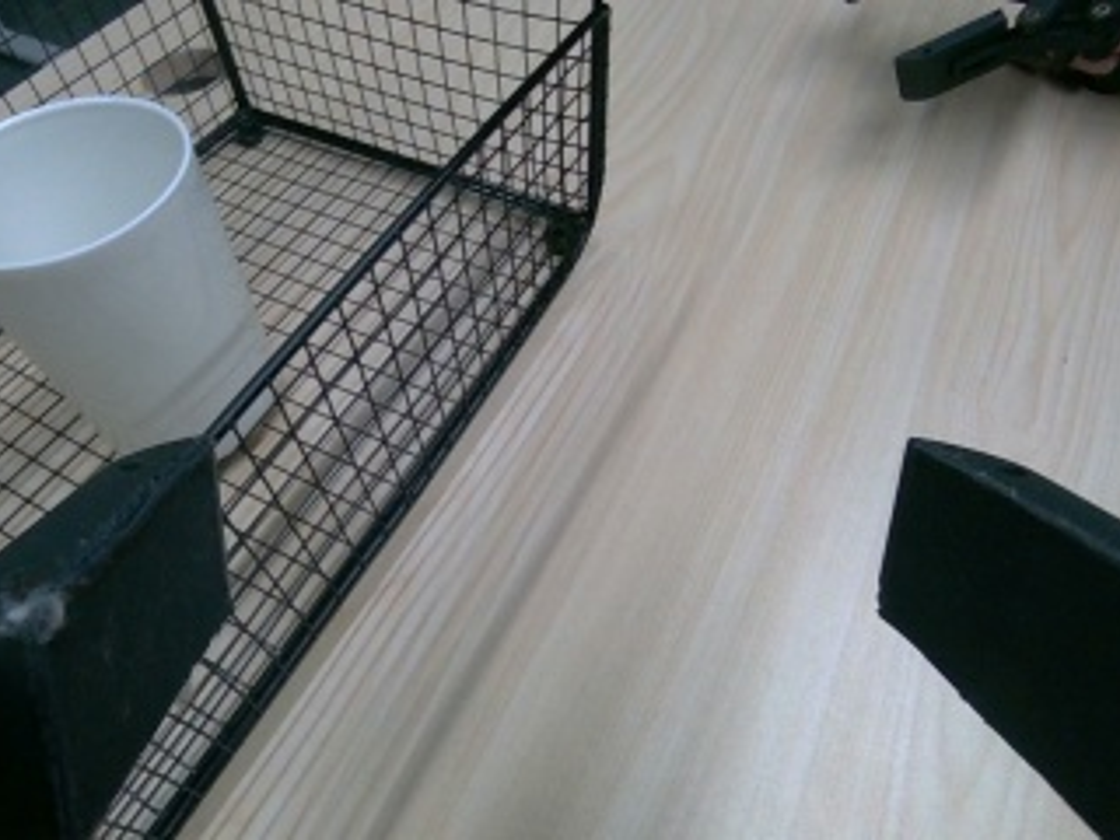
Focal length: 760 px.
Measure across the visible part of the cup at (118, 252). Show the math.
Physical size ~ 6.6 cm
Edge pixels: (21, 344), (202, 174)
Size in pixels = sqrt((202 - 21)**2 + (344 - 174)**2) = 248 px
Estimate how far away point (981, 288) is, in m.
0.30
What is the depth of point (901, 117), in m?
0.37
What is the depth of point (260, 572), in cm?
24.8
